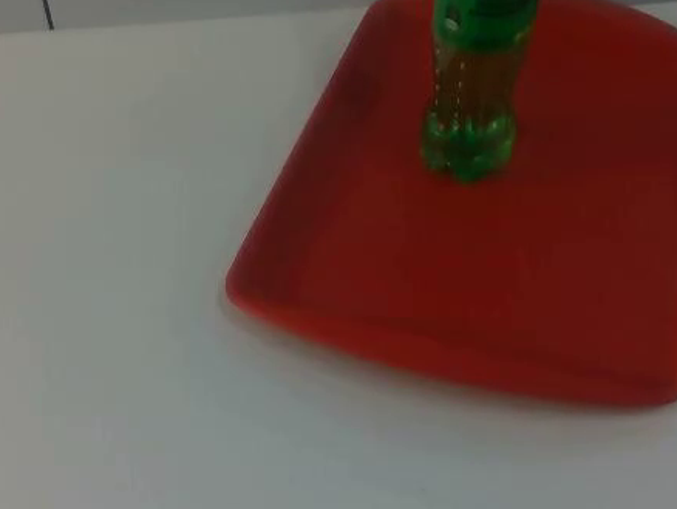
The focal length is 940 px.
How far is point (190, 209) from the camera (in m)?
0.595
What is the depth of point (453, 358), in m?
0.488
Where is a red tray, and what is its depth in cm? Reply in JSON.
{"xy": [546, 279], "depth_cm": 55.2}
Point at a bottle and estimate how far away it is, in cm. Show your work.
Location: (484, 8)
Opposite edges: (434, 66), (517, 77)
Size in the image = √((517 − 434)² + (77 − 66)²) = 84 px
Physical size ≈ 4.9 cm
Depth = focal length × physical size / size in the image = 940 × 4.9 / 84 = 54.8 cm
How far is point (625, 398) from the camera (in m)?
0.483
